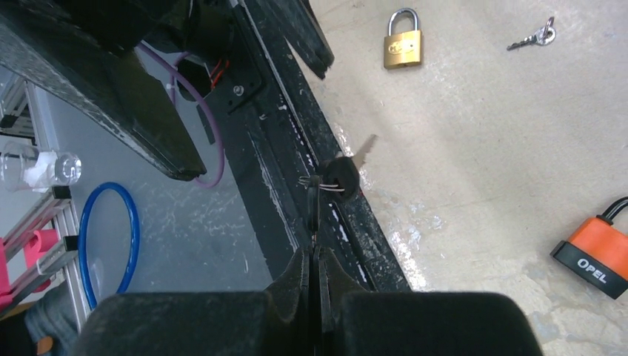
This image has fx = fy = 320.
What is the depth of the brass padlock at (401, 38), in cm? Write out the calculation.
Real size ≈ 3.6 cm
Opposite edges: (384, 38), (421, 38)
Size in the image = 421 − 384 = 37 px
Distance from the camera = focal length × real size ÷ size in the image = 320 × 3.6 ÷ 37 = 31.1 cm
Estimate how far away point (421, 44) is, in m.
0.312
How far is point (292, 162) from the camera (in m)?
0.384
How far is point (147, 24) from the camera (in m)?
0.140
